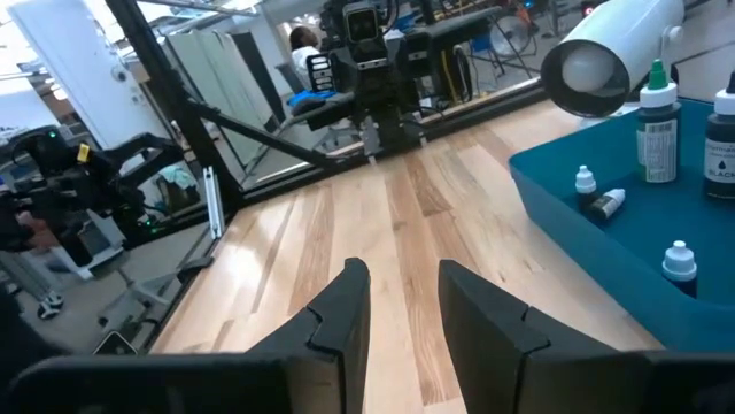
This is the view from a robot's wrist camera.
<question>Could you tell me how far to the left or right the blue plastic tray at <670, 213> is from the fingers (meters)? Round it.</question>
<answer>Right 0.27 meters.</answer>
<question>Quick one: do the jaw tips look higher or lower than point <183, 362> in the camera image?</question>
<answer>Higher.</answer>
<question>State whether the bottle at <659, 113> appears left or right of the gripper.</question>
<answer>Right.</answer>
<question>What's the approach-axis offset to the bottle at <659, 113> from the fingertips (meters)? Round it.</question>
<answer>0.27 meters.</answer>
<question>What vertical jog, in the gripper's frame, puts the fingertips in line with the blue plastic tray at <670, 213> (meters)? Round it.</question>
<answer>Down 0.07 meters.</answer>
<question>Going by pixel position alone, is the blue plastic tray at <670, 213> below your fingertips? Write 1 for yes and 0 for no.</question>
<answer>0.</answer>
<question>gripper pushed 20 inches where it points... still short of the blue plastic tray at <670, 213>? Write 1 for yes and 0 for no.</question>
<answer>0</answer>
